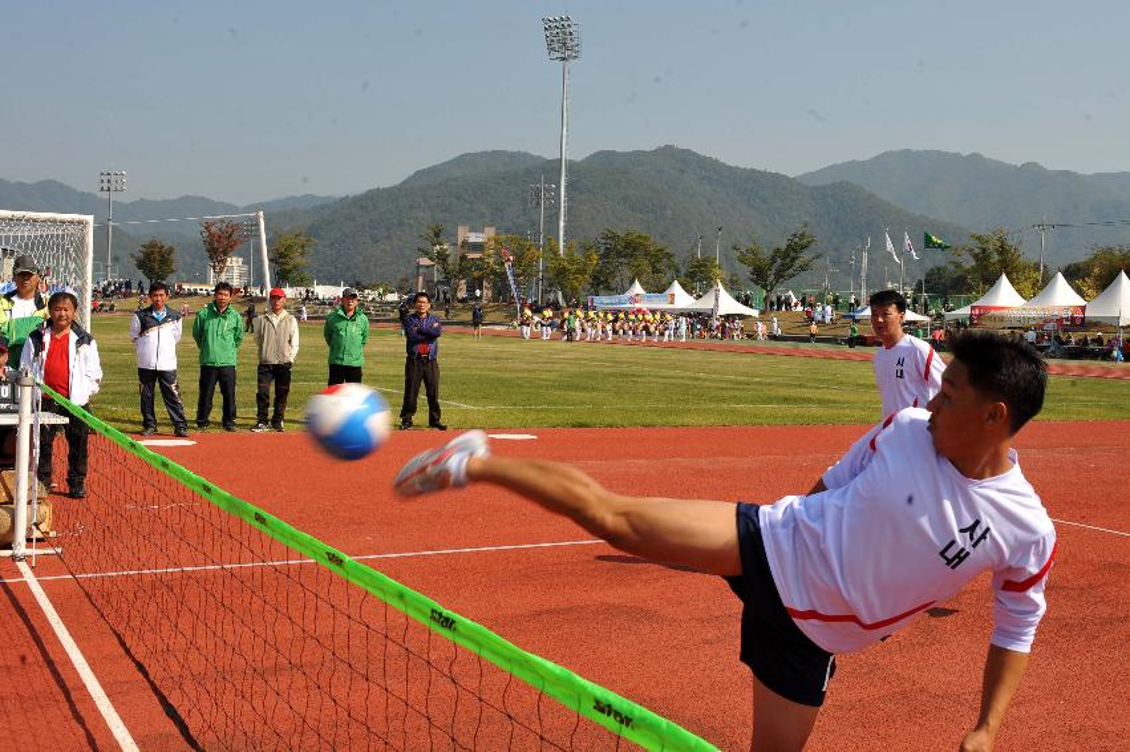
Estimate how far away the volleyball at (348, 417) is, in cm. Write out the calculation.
Opposite edges: (304, 421), (391, 421)
True size: about 30.6 cm
Size in the image = 391 - 304 = 87 px
Focal length: about 1130 px
Distance = focal length * true size / size in the image = 1130 * 30.6 / 87 = 397.4 cm
